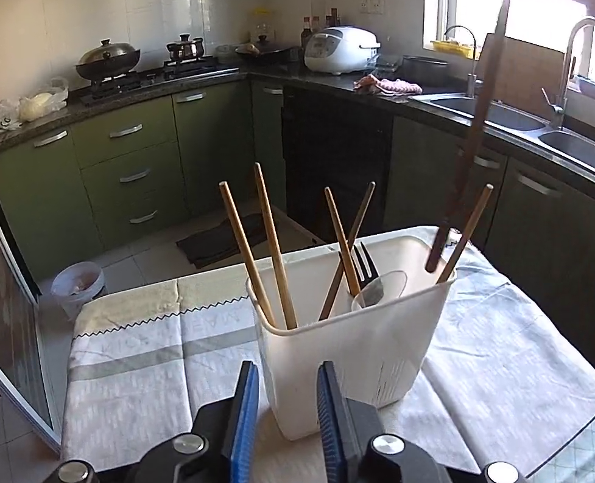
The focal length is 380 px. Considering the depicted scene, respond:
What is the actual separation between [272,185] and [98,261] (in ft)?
3.12

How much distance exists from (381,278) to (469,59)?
145.7cm

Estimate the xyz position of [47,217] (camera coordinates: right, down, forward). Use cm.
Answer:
(-110.2, -13.6, 139.3)

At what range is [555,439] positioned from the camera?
277 millimetres

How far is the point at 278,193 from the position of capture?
188.1 centimetres

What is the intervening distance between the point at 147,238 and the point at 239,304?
1510 mm

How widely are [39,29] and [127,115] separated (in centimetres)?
83.0

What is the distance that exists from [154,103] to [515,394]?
1.63 metres

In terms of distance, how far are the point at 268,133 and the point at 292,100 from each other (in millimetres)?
278

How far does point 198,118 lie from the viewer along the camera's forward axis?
1640mm

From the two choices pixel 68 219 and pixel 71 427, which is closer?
pixel 71 427

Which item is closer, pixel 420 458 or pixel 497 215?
pixel 420 458

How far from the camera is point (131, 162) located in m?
1.54

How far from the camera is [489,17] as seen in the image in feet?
4.08

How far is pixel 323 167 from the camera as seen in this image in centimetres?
148.4

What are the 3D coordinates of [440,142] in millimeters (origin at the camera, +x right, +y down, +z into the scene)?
(405, -289, 993)

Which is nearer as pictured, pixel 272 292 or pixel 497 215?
pixel 272 292

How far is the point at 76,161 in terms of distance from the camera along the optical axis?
1380mm

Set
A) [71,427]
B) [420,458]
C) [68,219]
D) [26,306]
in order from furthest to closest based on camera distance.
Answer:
[68,219], [26,306], [71,427], [420,458]

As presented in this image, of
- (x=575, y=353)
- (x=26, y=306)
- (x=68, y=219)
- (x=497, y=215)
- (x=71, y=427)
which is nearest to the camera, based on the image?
(x=71, y=427)

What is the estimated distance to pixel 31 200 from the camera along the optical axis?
4.313 feet

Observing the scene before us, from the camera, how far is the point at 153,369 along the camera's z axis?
371 millimetres

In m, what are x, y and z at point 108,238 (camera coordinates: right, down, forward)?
(-0.903, -0.033, 1.636)
